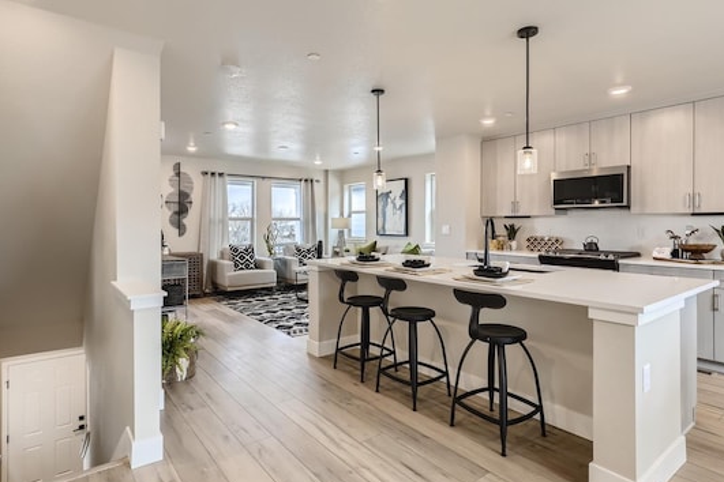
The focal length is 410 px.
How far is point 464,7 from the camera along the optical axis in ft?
7.44

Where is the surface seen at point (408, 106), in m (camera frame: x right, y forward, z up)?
(0.48, 4.25, 1.41)

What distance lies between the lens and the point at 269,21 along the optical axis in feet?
7.78

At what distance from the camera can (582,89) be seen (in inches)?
147

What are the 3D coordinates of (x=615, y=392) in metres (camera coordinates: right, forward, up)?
(1.20, 2.04, -0.72)

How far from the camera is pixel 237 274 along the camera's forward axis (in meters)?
7.23

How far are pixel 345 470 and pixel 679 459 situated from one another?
1817mm

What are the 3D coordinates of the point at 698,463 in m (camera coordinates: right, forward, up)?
(1.86, 2.40, -1.23)

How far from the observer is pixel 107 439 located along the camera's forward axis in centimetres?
312

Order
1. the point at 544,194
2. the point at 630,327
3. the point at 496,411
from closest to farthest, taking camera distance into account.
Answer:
1. the point at 630,327
2. the point at 496,411
3. the point at 544,194

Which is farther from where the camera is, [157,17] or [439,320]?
[439,320]

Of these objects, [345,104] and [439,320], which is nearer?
[439,320]

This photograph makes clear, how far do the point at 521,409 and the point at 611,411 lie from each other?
0.94m

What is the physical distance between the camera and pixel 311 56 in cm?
289

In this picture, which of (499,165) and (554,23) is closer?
(554,23)

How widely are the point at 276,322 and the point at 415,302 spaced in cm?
245

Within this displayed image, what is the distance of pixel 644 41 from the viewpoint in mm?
2745

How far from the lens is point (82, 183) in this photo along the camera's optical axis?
3.41 metres

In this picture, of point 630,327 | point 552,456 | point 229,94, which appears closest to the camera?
point 630,327

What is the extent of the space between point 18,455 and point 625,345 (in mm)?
5441

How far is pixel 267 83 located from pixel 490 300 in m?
2.51

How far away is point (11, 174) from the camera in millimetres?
3099

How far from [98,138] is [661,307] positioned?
12.6ft
